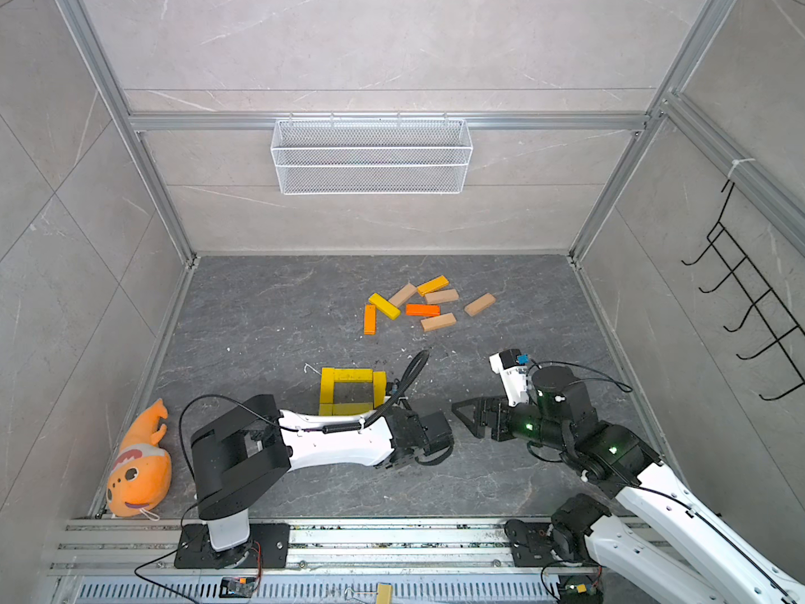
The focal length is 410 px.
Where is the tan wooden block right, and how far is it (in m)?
(475, 307), 1.099 m
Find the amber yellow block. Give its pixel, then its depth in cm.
(440, 281), 115.4 cm
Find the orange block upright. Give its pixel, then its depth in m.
(370, 310), 1.084 m
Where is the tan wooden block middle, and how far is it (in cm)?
(450, 295), 112.8 cm
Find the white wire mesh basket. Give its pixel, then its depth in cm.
(309, 162), 89.8 cm
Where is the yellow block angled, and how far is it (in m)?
(382, 304), 1.103 m
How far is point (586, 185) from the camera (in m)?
1.103
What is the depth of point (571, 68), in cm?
86.6
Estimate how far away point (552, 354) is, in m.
1.018
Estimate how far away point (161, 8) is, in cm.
77.7
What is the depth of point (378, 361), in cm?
100.5
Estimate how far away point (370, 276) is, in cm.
117.8
